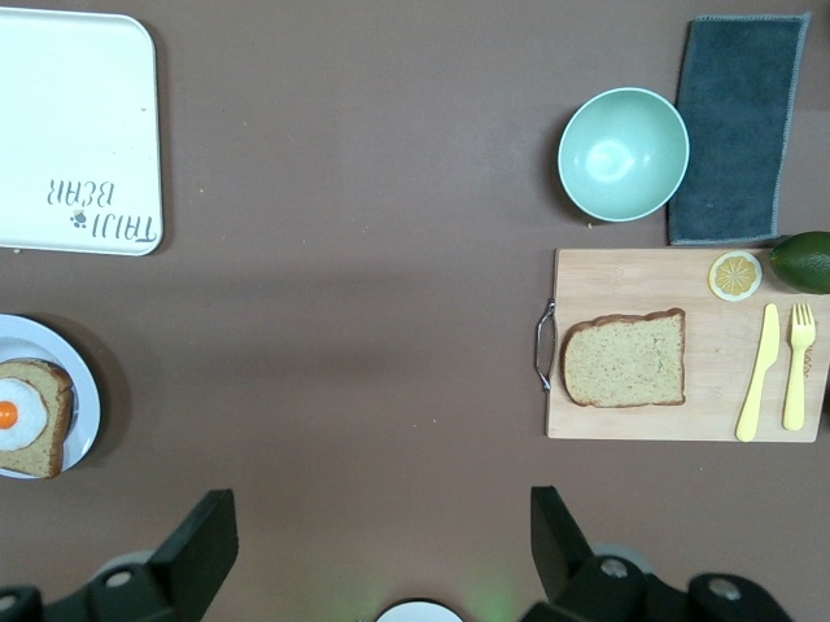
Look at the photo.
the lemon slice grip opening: 0.060 m.
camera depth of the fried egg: 0.614 m.
